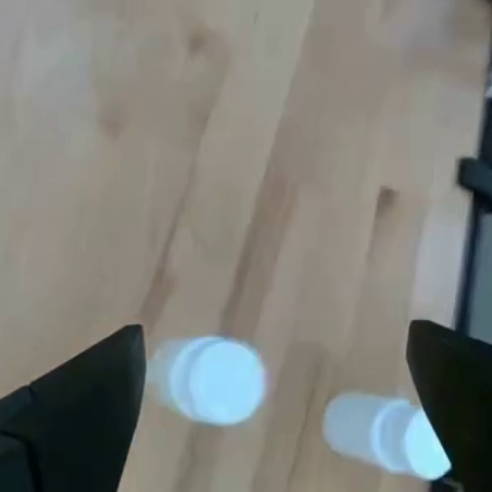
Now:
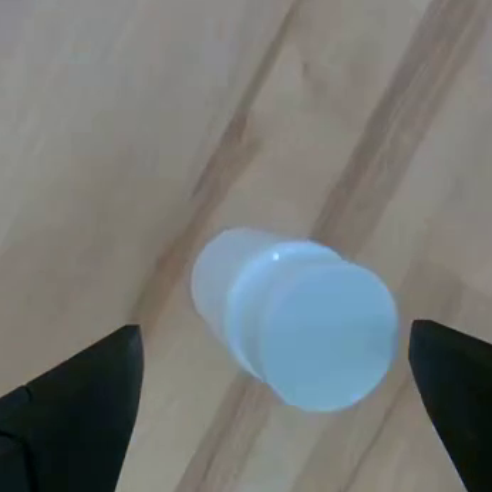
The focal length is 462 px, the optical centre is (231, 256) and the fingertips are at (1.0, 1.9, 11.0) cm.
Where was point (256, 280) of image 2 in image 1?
[186, 358]
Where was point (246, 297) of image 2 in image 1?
[183, 370]
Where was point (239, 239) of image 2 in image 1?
[172, 345]
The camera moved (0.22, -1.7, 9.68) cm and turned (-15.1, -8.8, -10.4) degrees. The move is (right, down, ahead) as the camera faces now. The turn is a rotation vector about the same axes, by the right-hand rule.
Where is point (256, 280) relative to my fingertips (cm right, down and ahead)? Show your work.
Match in image 1: (186, 358)
Lens distortion: small
Corrected for the turn = (186, 358) rotated by (15.1, 8.8, 10.4) degrees = (251, 232)
Disparity in y = 232 − 280 = -48 px
Pixels from centre = 232 − 256 = -24 px
Depth = (focal length × move down − pixels from centre × move ahead) / disparity = (462 × (-1.7) − (-24) × 9.68) / (-48) = (-785.4 − (-232.32)) / (-48) = -553.08 / (-48) = 11.5 cm
Right of the camera = (x − centre x) × depth / focal length = (256 − 231) × 11.5 / 462 = 0.6 cm
Down from the camera = (y − centre y) × depth / focal length = (280 − 256) × 11.5 / 462 = 0.6 cm
From the fingertips = (right, down, depth) − fingertips = (0.6, 0.6, 11.5) − (1.0, 1.9, 11.0) = (-0.4, -1.3, 0.5) cm
Between the fingers? maybe
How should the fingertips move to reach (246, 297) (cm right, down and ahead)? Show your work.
Match in image 1: (183, 370)
Lens distortion: small
Corrected for the turn = (183, 370) rotated by (15.1, 8.8, 10.4) degrees = (246, 242)
Disparity in y = 242 − 297 = -55 px
Pixels from centre = 242 − 256 = -14 px
Depth = (focal length × move down − pixels from centre × move ahead) / disparity = (462 × (-1.7) − (-14) × 9.68) / (-55) = (-785.4 − (-135.52)) / (-55) = -649.88 / (-55) = 11.8 cm
Right of the camera = (x − centre x) × depth / focal length = (246 − 231) × 11.8 / 462 = 0.4 cm
Down from the camera = (y − centre y) × depth / focal length = (297 − 256) × 11.8 / 462 = 1.0 cm
From the fingertips = (right, down, depth) − fingertips = (0.4, 1.0, 11.8) − (1.0, 1.9, 11.0) = (-0.6, -0.9, 0.8) cm
Between the fingers? maybe
